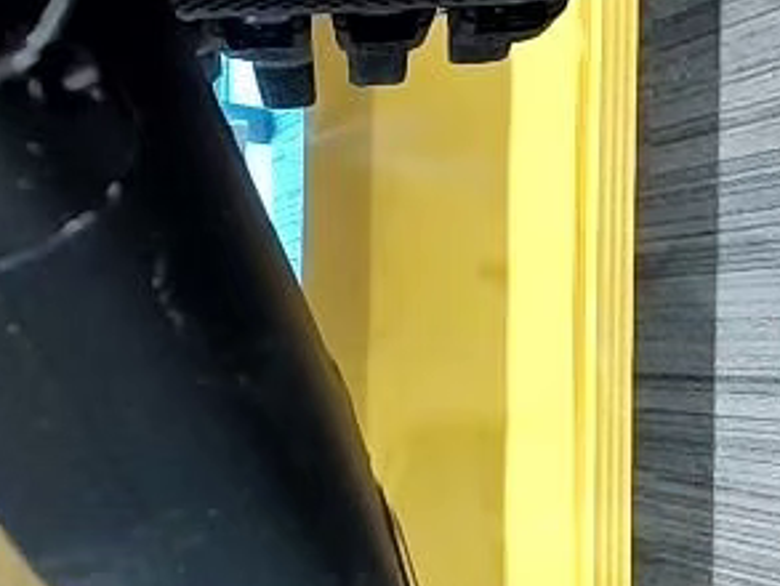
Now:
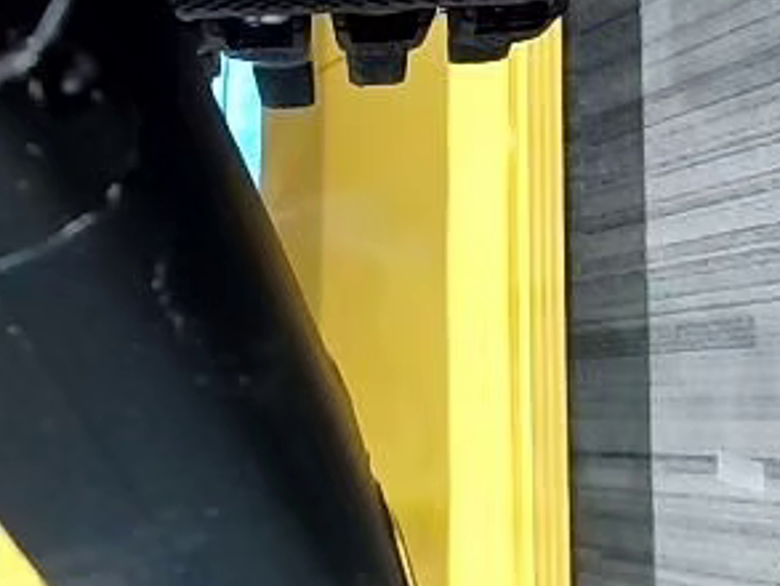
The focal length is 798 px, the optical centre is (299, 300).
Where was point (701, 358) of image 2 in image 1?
[774, 276]
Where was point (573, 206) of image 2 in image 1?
[636, 119]
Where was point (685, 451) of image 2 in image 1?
[752, 372]
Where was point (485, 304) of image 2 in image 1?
[547, 222]
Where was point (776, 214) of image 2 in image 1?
out of view
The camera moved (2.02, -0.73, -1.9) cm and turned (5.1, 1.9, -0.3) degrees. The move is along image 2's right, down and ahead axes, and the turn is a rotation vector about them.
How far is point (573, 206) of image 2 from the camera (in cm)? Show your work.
In image 1: (636, 119)
Lens distortion: small
With the camera's turn undone = (636, 119) rotated by (-5.1, -1.9, 0.3) degrees = (601, 196)
Parallax in x = 601 - 573 = 28 px
Pixels from centre = 601 - 299 = 302 px
Depth = (focal length · move right - pixels from centre · move ahead) / parallax = (798 · 2.02 - 302 · (-1.9)) / 28 = (1611.96 - (-573.8)) / 28 = 2185.76 / 28 = 78.1 cm
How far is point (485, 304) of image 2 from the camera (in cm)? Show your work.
In image 1: (547, 222)
Lens distortion: small
With the camera's turn undone = (547, 222) rotated by (-5.1, -1.9, 0.3) degrees = (517, 295)
Parallax in x = 517 - 485 = 32 px
Pixels from centre = 517 - 299 = 218 px
Depth = (focal length · move right - pixels from centre · move ahead) / parallax = (798 · 2.02 - 218 · (-1.9)) / 32 = (1611.96 - (-414.2)) / 32 = 2026.16 / 32 = 63.3 cm
